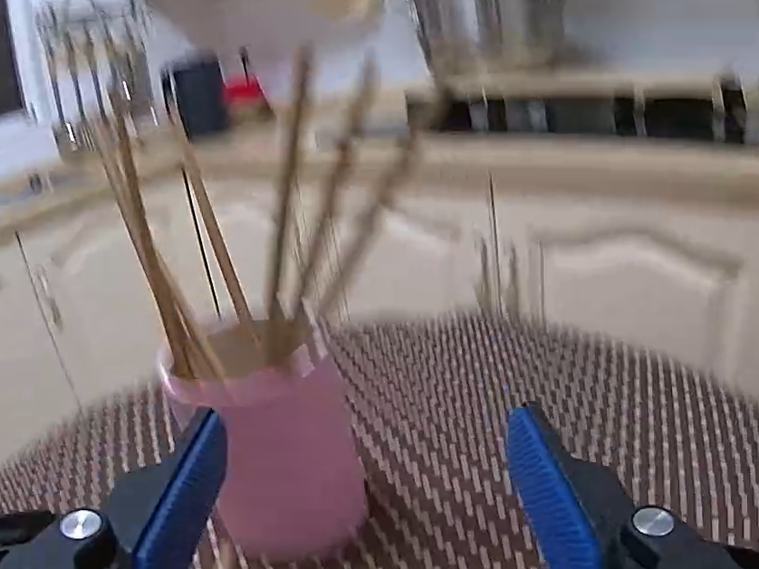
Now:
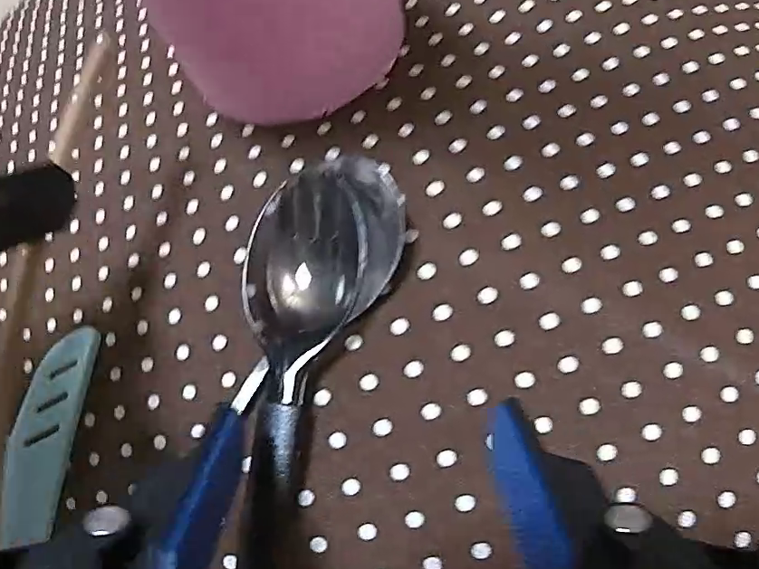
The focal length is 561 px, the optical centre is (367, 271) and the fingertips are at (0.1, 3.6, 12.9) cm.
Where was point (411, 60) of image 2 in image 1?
[376, 527]
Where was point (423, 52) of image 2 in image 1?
[384, 521]
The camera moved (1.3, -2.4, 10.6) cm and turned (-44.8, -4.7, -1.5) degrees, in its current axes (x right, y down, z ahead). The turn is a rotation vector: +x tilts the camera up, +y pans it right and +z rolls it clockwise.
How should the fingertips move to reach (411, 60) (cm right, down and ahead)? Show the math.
Same point in image 1: (376, 527)
Lens distortion: too large to triangulate
Depth ≈ 17.1 cm
Right of the camera ≈ 1.4 cm
Down from the camera ≈ -6.8 cm
From the fingertips = (right, down, depth) − fingertips = (1.4, -6.8, 17.1) − (0.1, 3.6, 12.9) = (1.3, -10.4, 4.2) cm
Between the fingers? no
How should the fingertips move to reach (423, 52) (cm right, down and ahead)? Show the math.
Same point in image 1: (384, 521)
Lens distortion: too large to triangulate
Depth ≈ 17.2 cm
Right of the camera ≈ 1.8 cm
Down from the camera ≈ -7.2 cm
From the fingertips = (right, down, depth) − fingertips = (1.8, -7.2, 17.2) − (0.1, 3.6, 12.9) = (1.7, -10.8, 4.3) cm
Between the fingers? no
